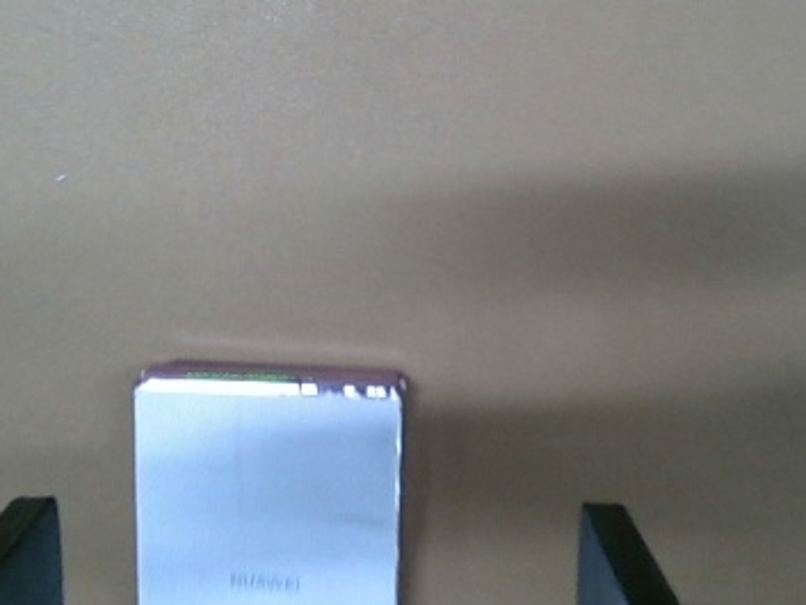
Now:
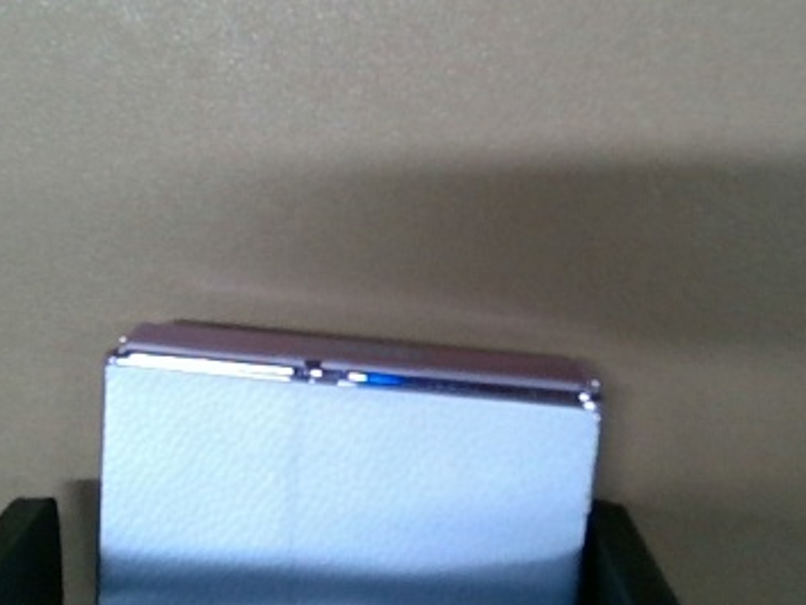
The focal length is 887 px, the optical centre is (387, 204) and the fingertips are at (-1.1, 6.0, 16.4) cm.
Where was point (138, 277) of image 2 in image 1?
[167, 305]
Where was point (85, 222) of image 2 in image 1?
[122, 256]
